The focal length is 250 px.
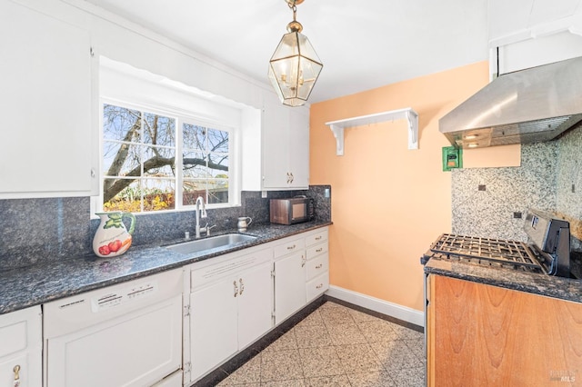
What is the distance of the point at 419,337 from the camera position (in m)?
2.27

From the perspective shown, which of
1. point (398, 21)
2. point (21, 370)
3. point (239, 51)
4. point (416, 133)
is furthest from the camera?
point (416, 133)

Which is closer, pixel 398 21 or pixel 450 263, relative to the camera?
pixel 450 263

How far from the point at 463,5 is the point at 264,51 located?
1.32 meters

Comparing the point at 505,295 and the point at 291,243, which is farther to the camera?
the point at 291,243

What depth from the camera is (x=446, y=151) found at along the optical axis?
7.56 ft

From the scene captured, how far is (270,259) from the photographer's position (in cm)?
225

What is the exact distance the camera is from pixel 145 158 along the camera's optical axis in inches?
81.0

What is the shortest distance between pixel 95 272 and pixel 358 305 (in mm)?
2496

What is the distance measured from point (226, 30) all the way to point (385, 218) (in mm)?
2209

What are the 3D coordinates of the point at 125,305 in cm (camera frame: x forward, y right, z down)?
(131, -85, 58)

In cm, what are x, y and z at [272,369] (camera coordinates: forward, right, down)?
(188, -14, 130)

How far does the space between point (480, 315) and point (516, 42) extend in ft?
4.67

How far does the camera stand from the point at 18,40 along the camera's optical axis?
1197 millimetres

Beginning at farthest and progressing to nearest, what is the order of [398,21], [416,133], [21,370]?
[416,133] > [398,21] > [21,370]

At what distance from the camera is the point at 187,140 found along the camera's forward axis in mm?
2361

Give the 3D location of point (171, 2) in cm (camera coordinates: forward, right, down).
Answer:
(146, -69, -110)

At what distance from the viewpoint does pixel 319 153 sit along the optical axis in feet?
10.4

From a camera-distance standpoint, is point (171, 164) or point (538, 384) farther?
point (171, 164)

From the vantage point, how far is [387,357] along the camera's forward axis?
2.01 meters

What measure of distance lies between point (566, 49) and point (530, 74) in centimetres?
17

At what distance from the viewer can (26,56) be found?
1221 mm

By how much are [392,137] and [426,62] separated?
0.72 meters
